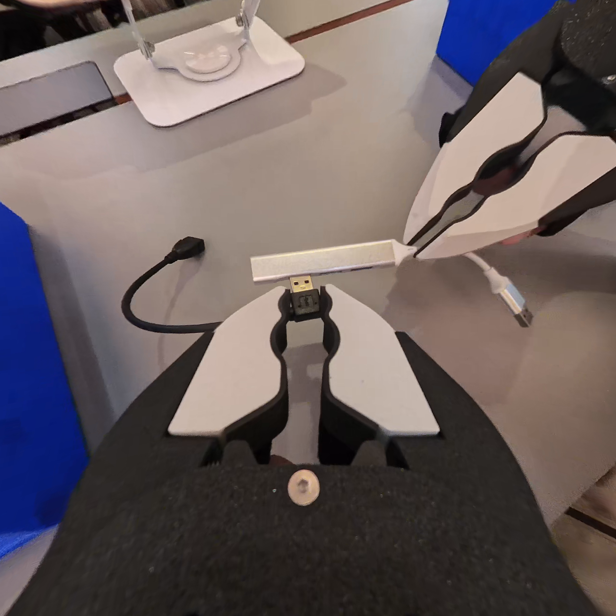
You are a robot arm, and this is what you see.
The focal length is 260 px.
### Relative to the camera, is the silver hub at (323,258) nearer than the grey table at (333,150)?
Yes.

### Could you estimate how far point (1,552) is from the camera? Tell me briefly.
Estimated at 13.4 centimeters.

### What's the distance between the black USB plug at (303,300) and the grey table at (333,150)? Answer in a sentence.
I get 24.1 centimeters.

### How far does the camera sit from the black USB plug at (303,300)? Tell me briefly.
14.0 centimeters.

### how much behind point (551,127) is point (431,331)
Tell me briefly.
7.4 centimeters.

